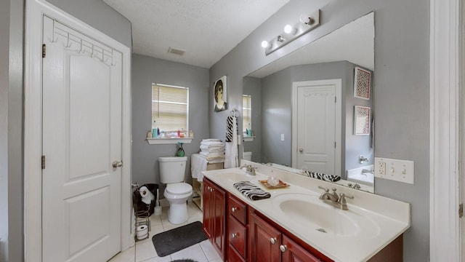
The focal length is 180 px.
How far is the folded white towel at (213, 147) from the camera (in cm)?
271.8
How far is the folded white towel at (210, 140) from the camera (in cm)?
283.6
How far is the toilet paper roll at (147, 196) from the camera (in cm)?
240.2
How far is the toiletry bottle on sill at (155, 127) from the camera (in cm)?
287.3
